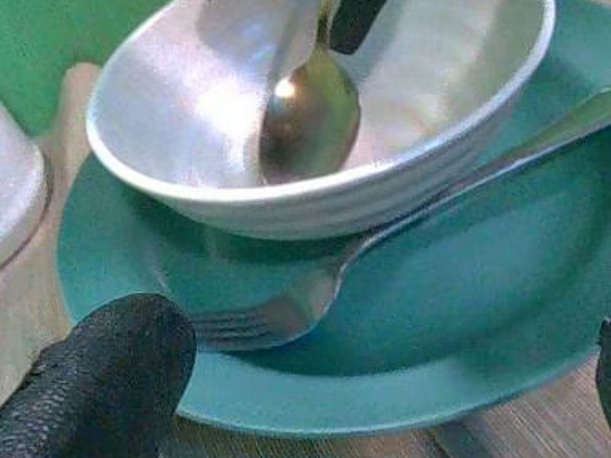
Operator: What's the as-the-crow-flies distance from the spot at (247, 281) to the plate located at (525, 274)? Answer in inches. Return JSON.
Robot: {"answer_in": 3.5}
Operator: So how far away from us is the spot at (3, 237) in this picture? Answer in inches. Return JSON.
Robot: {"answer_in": 11.0}
Operator: I want the one farther from the camera, the plate located at (525, 274) or the spot at (58, 216). Return JSON.
Robot: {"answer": "spot at (58, 216)"}
Operator: How far away does the spot at (594, 68) sit from the point where this was shot? Answer in inches. Return JSON.
Robot: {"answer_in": 9.0}
Operator: Find the depth of the spot at (247, 281). Answer in inches. Return JSON.
Robot: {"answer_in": 8.6}
Operator: What's the camera's distance to the spot at (352, 409)? Answer in inches. Return JSON.
Robot: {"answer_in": 6.1}
Operator: Along the viewing direction, how far away is the spot at (355, 32)? Answer in inches. Return JSON.
Robot: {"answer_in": 8.8}
